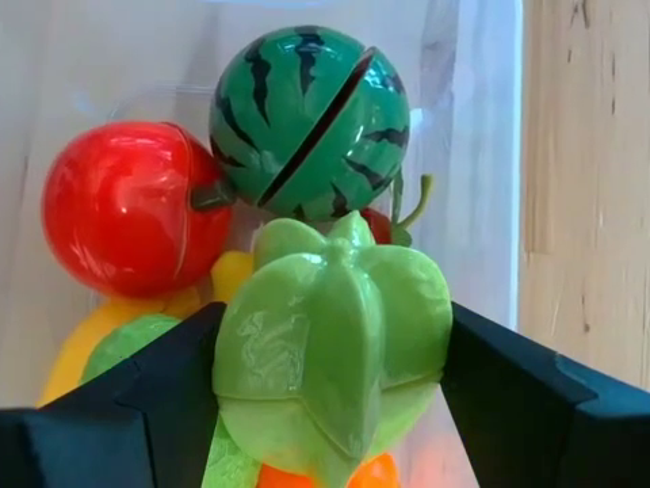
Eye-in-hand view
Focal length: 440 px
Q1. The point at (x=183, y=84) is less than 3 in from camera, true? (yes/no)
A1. no

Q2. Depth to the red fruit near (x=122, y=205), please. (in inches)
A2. Looks like 5.0 in.

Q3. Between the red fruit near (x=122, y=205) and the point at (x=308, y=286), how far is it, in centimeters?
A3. roughly 7.5 cm

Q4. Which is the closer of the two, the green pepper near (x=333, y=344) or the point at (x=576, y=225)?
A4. Closer: the green pepper near (x=333, y=344)

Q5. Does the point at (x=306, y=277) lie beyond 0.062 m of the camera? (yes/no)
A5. yes

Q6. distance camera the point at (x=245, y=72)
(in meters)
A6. 0.131 m, roughly.

